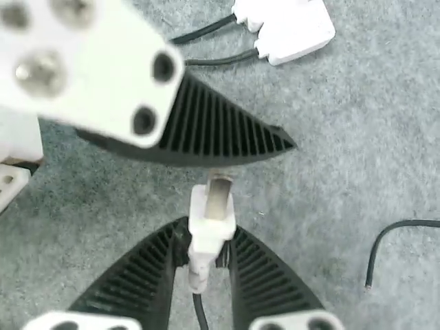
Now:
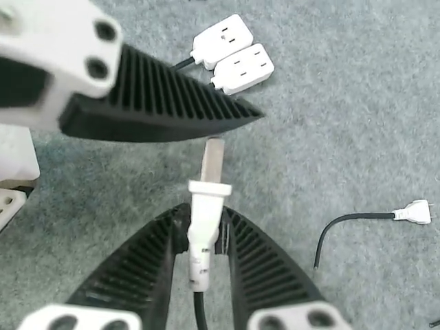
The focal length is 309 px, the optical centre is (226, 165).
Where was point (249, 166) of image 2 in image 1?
[293, 155]
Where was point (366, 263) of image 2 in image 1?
[423, 279]
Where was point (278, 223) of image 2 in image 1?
[322, 225]
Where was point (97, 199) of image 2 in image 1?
[112, 182]
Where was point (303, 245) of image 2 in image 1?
[350, 254]
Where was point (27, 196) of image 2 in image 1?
[32, 175]
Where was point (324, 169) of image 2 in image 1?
[383, 163]
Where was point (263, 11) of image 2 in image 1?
out of view
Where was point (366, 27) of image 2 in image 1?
out of view
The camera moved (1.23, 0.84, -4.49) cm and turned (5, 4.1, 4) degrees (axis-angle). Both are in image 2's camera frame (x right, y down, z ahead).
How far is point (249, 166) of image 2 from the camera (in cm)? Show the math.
Same point in image 1: (293, 155)
Lens distortion: small
Corrected for the turn = (293, 155) rotated by (-5, -4.1, -4) degrees = (270, 178)
Disparity in x = 270 − 249 = 21 px
Pixels from centre = 270 − 226 = 44 px
Depth = (focal length × move right − pixels from centre × move ahead) ÷ disparity = (309 × 1.23 − 44 × (-4.49)) ÷ 21 = (380.07 − (-197.56)) ÷ 21 = 577.63 ÷ 21 = 27.5 cm
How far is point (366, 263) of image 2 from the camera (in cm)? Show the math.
Same point in image 1: (423, 279)
Lens distortion: small
Corrected for the turn = (423, 279) rotated by (-5, -4.1, -4) degrees = (407, 292)
Disparity in x = 407 − 366 = 41 px
Pixels from centre = 407 − 226 = 181 px
Depth = (focal length × move right − pixels from centre × move ahead) ÷ disparity = (309 × 1.23 − 181 × (-4.49)) ÷ 41 = (380.07 − (-812.69)) ÷ 41 = 1192.76 ÷ 41 = 29.1 cm
